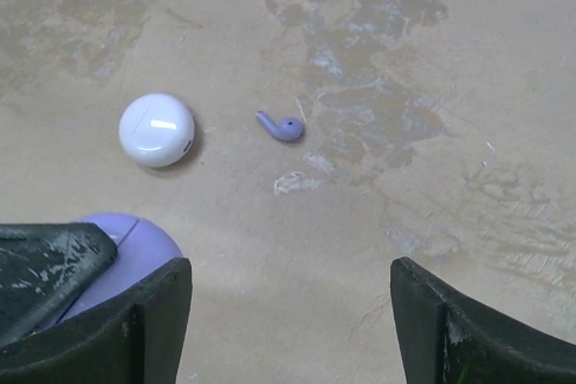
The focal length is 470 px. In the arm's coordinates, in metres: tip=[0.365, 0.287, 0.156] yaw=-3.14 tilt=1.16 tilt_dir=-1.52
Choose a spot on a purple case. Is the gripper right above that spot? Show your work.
Purple case: pixel (123, 251)
Going straight down, the gripper lands at: (319, 303)
Gap right in the image ≈ -0.051 m
Gap up in the image ≈ 0.004 m
Image right, in the arm's axes = (cos(yaw), sin(yaw)) = (cos(-3.14), sin(-3.14)) = (-1.000, -0.002)
Image up, in the arm's axes = (-sin(yaw), cos(yaw)) = (0.002, -1.000)
Move = gap right · image right + gap up · image up = -0.051 · (-1.000, -0.002) + 0.004 · (0.002, -1.000) = (0.051, -0.004) m
New position = tip + move = (0.365, 0.287) + (0.051, -0.004) = (0.416, 0.283) m
Distance to move = √(0.051² + (-0.004)²) = 0.051 m
Lined up (within 0.02 m)? 0.051 ≥ 0.02, so no
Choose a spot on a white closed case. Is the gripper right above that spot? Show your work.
White closed case: pixel (156, 129)
Going straight down, the gripper lands at: (319, 303)
Gap right in the image ≈ -0.100 m
Gap up in the image ≈ 0.109 m
Image right, in the arm's axes = (cos(yaw), sin(yaw)) = (cos(-3.14), sin(-3.14)) = (-1.000, -0.002)
Image up, in the arm's axes = (-sin(yaw), cos(yaw)) = (0.002, -1.000)
Move = gap right · image right + gap up · image up = -0.100 · (-1.000, -0.002) + 0.109 · (0.002, -1.000) = (0.100, -0.109) m
New position = tip + move = (0.365, 0.287) + (0.100, -0.109) = (0.465, 0.178) m
Distance to move = √(0.100² + (-0.109)²) = 0.148 m
Lined up (within 0.02 m)? 0.148 ≥ 0.02, so no
